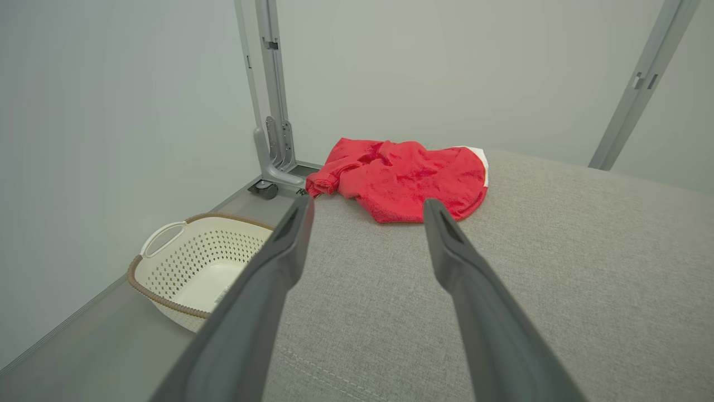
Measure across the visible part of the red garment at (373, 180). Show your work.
Real span ≈ 24.7 cm
Edges: (307, 177), (484, 186)
Span in pixels = sqrt((484 - 307)^2 + (186 - 177)^2) = 177 px
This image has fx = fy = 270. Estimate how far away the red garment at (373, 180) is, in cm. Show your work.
Distance from the camera = focal length * real span / span in pixels = 270 * 24.7 / 177 = 37.7 cm
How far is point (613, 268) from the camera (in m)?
0.266
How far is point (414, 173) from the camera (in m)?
0.367
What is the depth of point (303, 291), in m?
0.265
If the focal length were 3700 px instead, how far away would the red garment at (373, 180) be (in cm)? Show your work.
Distance from the camera = focal length * real span / span in pixels = 3700 * 24.7 / 177 = 516.3 cm
